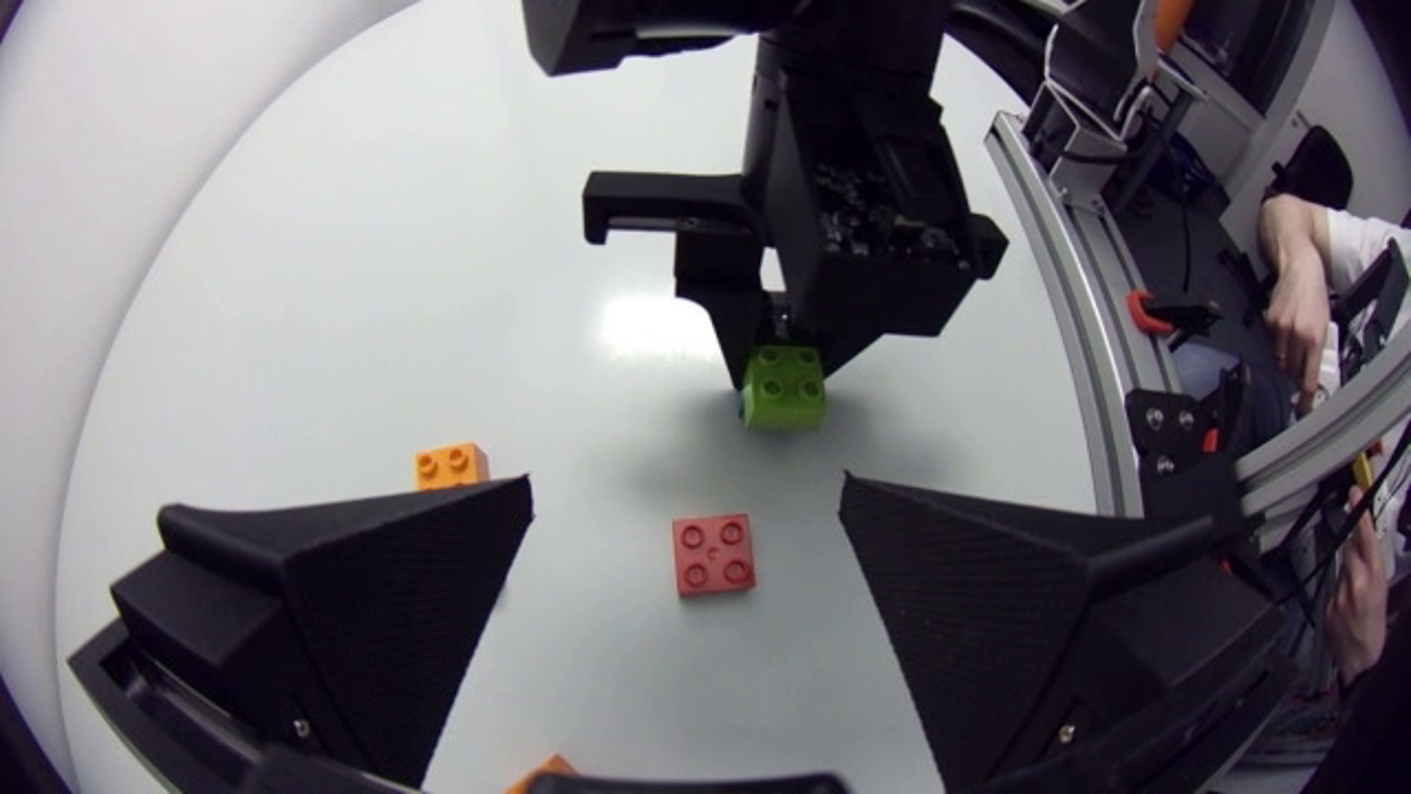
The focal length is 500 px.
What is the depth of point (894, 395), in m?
0.25
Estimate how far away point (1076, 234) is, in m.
0.26
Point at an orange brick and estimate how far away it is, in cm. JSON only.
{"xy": [448, 466], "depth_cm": 20.7}
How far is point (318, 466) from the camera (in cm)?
22.3
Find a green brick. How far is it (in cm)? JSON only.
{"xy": [781, 395], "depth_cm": 20.0}
